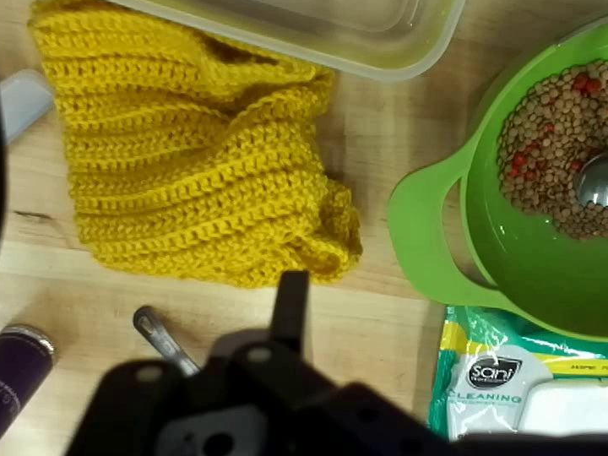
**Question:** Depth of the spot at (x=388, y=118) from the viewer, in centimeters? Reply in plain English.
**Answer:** Relative to the camera, the spot at (x=388, y=118) sits at a depth of 39 centimeters.

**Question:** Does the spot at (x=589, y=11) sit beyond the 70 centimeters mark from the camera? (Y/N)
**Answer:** N

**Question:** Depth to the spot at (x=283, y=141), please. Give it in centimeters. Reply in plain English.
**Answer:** Looking through the camera, the spot at (x=283, y=141) is about 34 centimeters away.

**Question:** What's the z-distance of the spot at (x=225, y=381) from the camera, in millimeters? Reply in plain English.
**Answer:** The spot at (x=225, y=381) appears at a camera distance of 115 millimeters.

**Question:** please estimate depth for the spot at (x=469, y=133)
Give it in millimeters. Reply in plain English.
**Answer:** The spot at (x=469, y=133) is at a depth of 318 millimeters.

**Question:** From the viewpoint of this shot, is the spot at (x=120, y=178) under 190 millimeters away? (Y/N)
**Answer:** N

